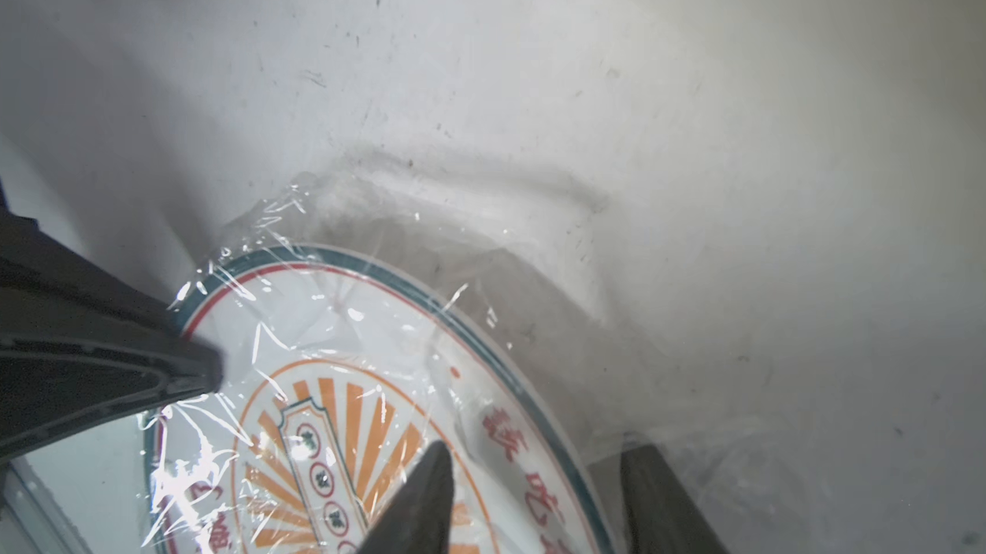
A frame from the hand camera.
distance gripper fingertips→the plastic wrap at x=348, y=211?
=> 3.0 inches
